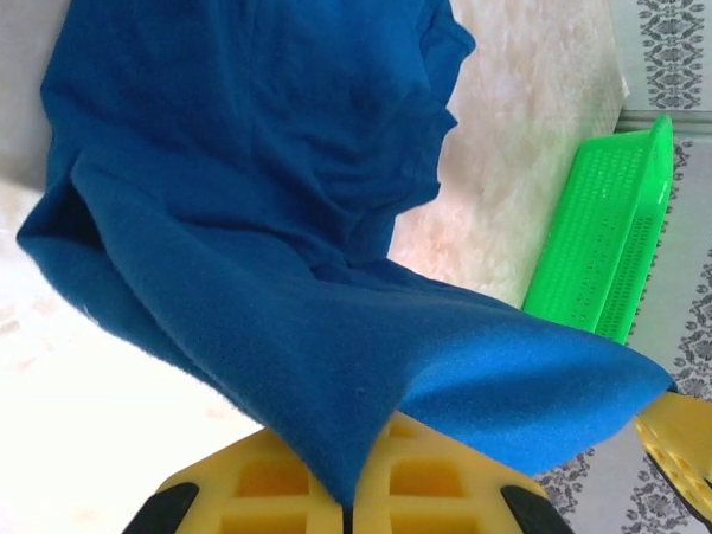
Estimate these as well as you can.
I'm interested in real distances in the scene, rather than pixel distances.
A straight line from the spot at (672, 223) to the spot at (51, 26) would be 87 cm long.
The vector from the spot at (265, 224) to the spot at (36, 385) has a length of 13 cm.
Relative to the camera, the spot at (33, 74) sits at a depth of 17 cm.
